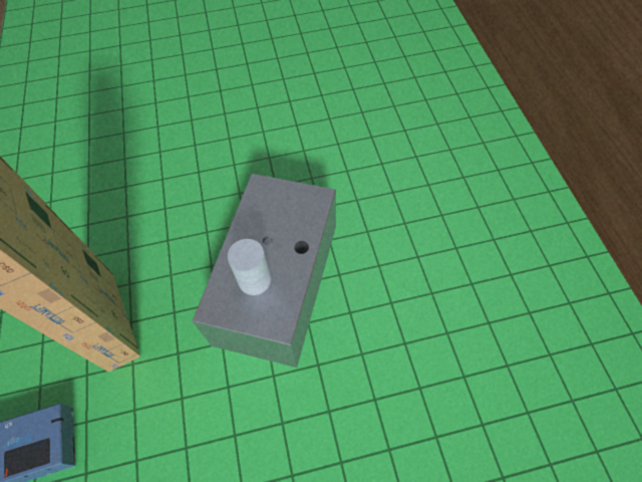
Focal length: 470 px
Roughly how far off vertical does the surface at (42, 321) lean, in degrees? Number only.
0
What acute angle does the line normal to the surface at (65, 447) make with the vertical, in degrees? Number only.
88
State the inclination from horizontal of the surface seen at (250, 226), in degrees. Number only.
0
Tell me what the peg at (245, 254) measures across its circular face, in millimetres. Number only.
21
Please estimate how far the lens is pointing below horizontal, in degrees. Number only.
61
